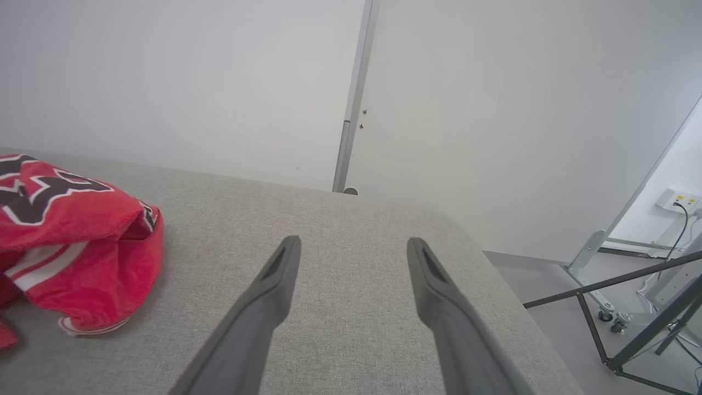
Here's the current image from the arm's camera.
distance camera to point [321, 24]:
565mm
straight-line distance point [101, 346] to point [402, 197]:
754mm
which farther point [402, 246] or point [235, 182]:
point [235, 182]
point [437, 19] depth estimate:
628mm
